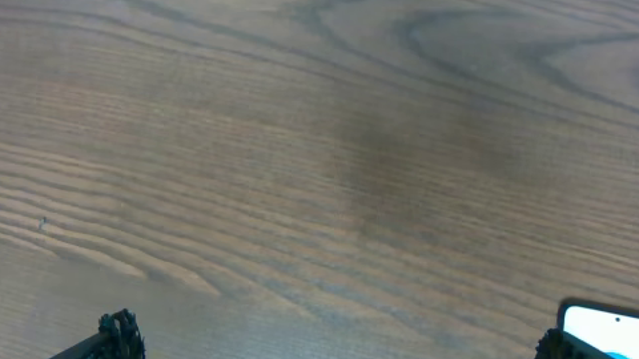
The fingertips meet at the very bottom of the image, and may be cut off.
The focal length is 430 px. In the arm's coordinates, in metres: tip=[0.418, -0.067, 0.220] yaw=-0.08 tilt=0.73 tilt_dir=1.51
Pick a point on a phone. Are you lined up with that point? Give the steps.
Phone: pixel (631, 334)
Going straight down, the gripper lands at: (340, 334)
Offset right in the image ≈ 0.200 m
Offset up in the image ≈ 0.002 m
Image right, in the arm's axes = (cos(yaw), sin(yaw)) = (cos(-0.08), sin(-0.08)) = (0.997, -0.080)
Image up, in the arm's axes = (-sin(yaw), cos(yaw)) = (0.080, 0.997)
Move = offset right × image right + offset up × image up = 0.200 × (0.997, -0.080) + 0.002 × (0.080, 0.997) = (0.200, -0.014) m
Goal = tip + move = (0.418, -0.067) + (0.200, -0.014) = (0.618, -0.081) m
Distance to move = √(0.200² + (-0.014)²) = 0.200 m
Lined up (within 0.02 m)? 0.200 ≥ 0.02, so no
